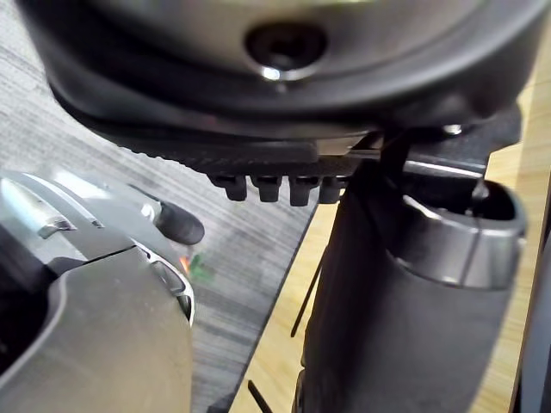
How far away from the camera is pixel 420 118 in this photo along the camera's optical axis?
0.173ft

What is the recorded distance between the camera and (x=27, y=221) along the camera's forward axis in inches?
5.57

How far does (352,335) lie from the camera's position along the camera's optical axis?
0.200ft

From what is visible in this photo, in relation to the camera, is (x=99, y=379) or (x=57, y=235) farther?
(x=57, y=235)

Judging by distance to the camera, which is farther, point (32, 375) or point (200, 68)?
point (32, 375)

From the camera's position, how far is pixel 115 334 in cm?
12.2

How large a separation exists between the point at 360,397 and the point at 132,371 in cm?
11.1

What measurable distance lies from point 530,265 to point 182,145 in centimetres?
35.2

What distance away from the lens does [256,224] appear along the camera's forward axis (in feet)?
2.197

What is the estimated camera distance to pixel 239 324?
66.4 centimetres

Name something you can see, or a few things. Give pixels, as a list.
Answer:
- stray carrot [188,261]

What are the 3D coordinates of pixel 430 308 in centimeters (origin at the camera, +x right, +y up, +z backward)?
(2.8, -1.8, -5.1)

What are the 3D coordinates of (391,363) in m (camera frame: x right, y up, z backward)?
(0.023, -0.032, -0.057)

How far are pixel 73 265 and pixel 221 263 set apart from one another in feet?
1.662

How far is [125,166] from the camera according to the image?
1.741 feet

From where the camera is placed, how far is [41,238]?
0.454ft

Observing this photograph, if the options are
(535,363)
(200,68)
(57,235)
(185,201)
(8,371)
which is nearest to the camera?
(200,68)

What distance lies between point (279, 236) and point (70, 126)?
496 millimetres
